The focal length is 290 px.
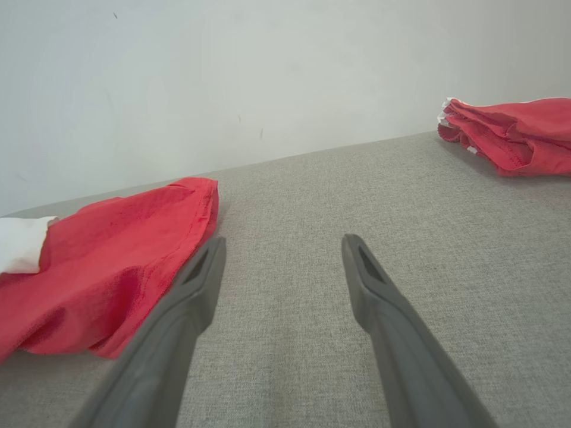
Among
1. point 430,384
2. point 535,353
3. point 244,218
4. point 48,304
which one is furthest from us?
point 244,218

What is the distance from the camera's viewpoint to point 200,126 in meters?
0.58

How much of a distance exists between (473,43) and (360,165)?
341mm

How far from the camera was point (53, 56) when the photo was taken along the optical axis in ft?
1.79

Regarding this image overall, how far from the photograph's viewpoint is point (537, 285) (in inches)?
6.33

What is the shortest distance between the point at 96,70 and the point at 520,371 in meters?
0.71

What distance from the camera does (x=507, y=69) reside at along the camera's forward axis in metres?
0.48

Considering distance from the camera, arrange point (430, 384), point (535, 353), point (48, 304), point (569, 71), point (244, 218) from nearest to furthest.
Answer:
point (430, 384), point (535, 353), point (48, 304), point (244, 218), point (569, 71)

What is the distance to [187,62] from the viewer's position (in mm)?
532

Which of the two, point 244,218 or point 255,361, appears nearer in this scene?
point 255,361

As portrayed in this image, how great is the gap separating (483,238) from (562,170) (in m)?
0.10

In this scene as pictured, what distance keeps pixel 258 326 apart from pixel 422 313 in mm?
100

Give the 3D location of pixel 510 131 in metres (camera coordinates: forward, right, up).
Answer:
(0.234, 0.186, 0.068)

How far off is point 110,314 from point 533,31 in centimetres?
68.3

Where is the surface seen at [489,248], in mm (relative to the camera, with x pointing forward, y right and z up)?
(190, 140, -24)

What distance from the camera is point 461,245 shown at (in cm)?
19.8

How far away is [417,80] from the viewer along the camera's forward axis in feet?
1.67

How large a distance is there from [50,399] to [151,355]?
186 mm

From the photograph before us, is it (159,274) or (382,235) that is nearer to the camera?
(159,274)

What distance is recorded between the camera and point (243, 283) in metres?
0.21

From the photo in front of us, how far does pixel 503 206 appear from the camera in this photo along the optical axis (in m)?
0.22

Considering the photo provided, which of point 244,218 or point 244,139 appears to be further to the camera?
point 244,139

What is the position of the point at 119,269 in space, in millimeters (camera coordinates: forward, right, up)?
(204, -117, -39)
